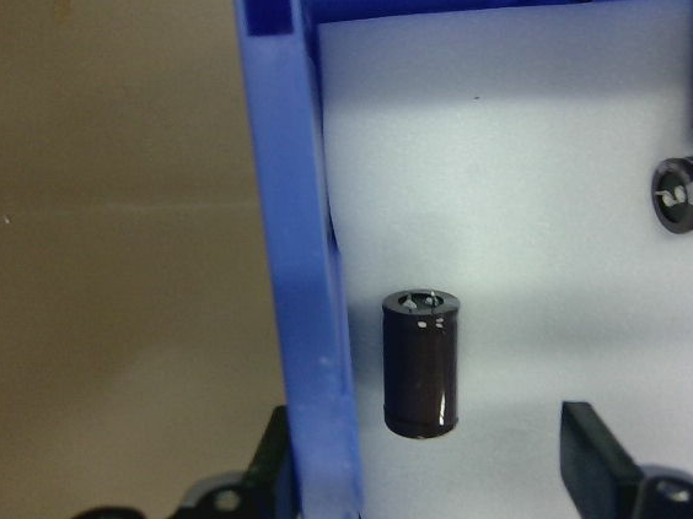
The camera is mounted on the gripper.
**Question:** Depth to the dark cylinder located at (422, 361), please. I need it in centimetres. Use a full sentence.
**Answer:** The z-distance from the camera to the dark cylinder located at (422, 361) is 22.0 centimetres.

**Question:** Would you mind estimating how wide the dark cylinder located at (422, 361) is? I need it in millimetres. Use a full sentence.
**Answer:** To grasp the dark cylinder located at (422, 361), the gripper must open about 29 millimetres.

